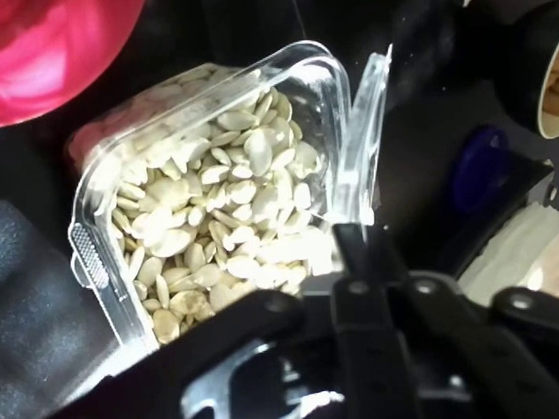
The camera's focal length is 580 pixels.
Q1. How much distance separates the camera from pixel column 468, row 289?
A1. I'd say 55.9 centimetres.

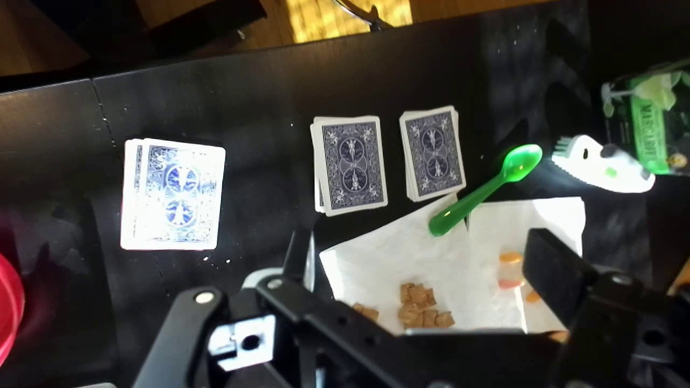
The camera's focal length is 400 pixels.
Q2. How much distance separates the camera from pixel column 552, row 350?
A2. I'd say 9.0 centimetres.

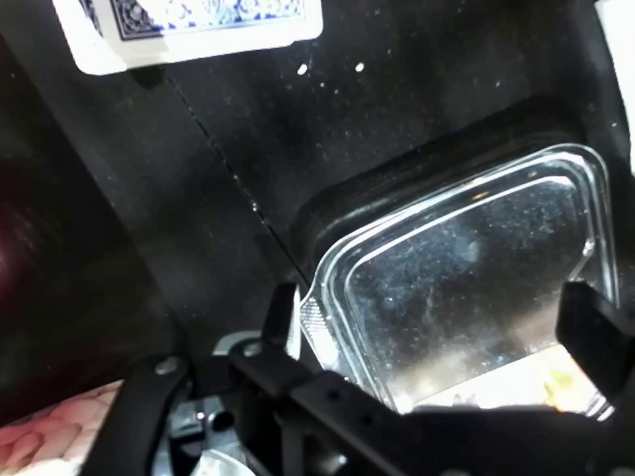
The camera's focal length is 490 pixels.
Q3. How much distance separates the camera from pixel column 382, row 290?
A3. I'd say 20.3 centimetres.

